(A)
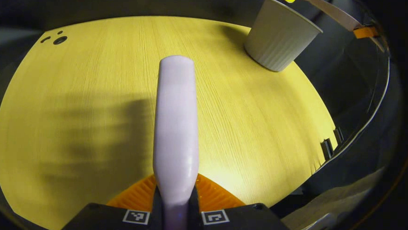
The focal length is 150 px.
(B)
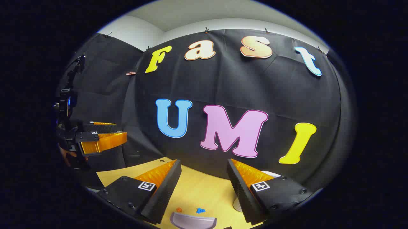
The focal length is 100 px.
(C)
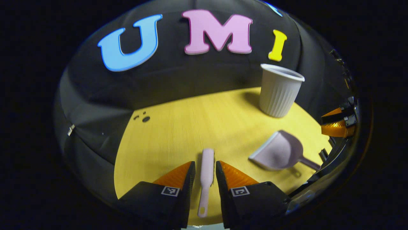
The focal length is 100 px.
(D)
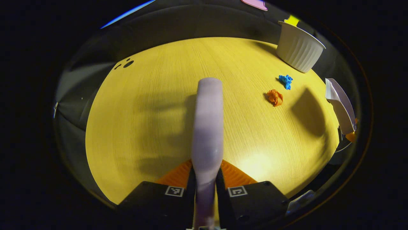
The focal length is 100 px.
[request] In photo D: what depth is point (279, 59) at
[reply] 9.5 inches
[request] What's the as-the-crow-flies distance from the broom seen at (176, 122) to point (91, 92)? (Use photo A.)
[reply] 9.5 inches
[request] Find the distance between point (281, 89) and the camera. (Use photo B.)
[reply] 15.4 inches
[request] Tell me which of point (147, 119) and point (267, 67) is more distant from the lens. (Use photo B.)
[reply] point (147, 119)
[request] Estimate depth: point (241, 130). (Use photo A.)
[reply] 12.0 inches
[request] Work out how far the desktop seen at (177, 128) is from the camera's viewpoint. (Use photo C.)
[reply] 18.1 inches
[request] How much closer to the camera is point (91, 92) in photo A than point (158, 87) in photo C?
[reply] 10.5 inches
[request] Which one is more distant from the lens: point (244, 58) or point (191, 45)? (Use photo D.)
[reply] point (191, 45)
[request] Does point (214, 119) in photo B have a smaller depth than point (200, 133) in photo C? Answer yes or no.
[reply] no
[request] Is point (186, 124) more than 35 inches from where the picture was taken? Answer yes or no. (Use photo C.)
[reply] no
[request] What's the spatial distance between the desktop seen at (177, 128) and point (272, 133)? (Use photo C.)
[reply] 16.8 inches
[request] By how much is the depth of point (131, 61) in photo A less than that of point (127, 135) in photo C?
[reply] 5.3 inches
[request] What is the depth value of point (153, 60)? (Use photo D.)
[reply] 9.1 inches
